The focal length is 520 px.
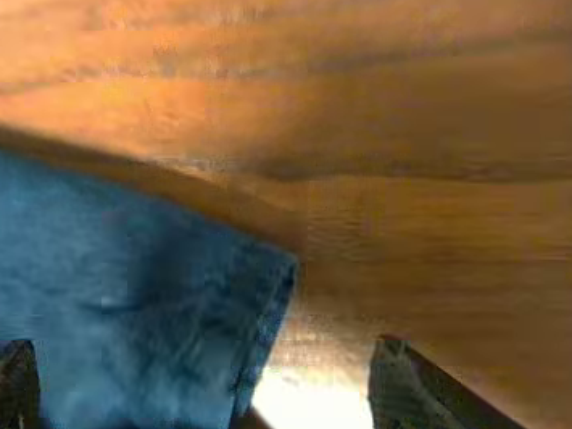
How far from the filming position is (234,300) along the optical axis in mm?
126

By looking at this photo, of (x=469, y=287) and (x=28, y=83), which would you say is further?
(x=28, y=83)

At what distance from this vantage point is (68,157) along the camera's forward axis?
14.3 cm

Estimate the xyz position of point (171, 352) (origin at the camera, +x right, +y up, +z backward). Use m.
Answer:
(-0.028, -0.034, -0.127)

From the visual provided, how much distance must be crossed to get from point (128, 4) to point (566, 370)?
138 millimetres

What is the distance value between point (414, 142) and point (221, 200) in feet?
0.159

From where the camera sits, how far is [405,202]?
0.414 feet

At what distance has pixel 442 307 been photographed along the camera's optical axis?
4.88 inches

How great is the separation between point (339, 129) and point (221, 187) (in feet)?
0.107

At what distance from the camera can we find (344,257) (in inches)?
5.05

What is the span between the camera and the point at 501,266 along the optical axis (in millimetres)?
122

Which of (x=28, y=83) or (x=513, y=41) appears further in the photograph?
(x=28, y=83)

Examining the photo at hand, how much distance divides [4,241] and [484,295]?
12.2 cm

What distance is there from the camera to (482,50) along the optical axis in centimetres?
12.3

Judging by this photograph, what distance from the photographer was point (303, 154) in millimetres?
131

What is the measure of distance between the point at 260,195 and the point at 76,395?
0.071 meters

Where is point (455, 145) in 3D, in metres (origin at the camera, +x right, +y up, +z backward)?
(0.037, 0.016, -0.124)

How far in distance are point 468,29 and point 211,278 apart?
8.2 cm

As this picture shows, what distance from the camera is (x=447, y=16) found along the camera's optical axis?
4.92 inches

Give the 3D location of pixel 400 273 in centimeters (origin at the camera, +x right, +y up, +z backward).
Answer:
(2.5, -1.3, -12.6)
